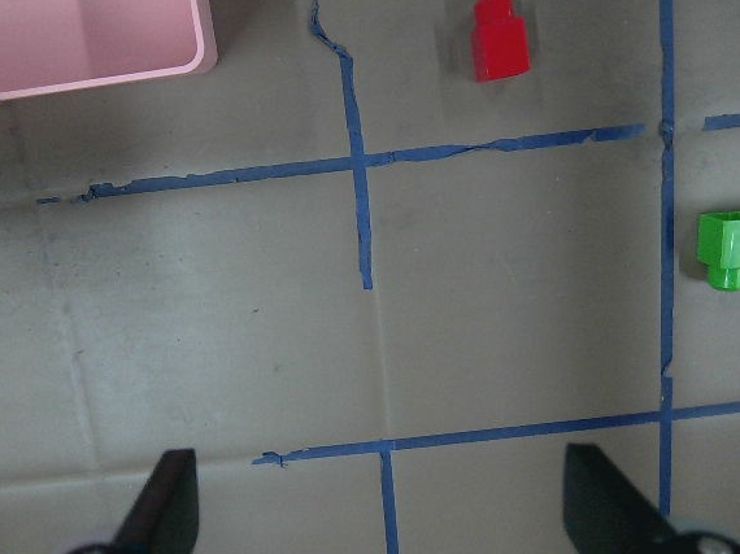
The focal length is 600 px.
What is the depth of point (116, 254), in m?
0.477
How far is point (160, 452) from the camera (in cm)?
51.2
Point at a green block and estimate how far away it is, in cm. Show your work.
Position in the image: (722, 251)
Edges: (721, 212), (721, 289)
Size in pixels = 289 − 212 = 77 px
Physical size ≈ 6.0 cm
Depth = focal length × physical size ÷ size in pixels = 600 × 6.0 ÷ 77 = 46.8 cm
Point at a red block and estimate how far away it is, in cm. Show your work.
Position in the image: (499, 39)
Edges: (471, 40), (527, 32)
Size in pixels = √((527 − 471)² + (40 − 32)²) = 57 px
Physical size ≈ 3.7 cm
Depth = focal length × physical size ÷ size in pixels = 600 × 3.7 ÷ 57 = 38.9 cm
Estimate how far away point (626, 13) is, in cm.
44.5
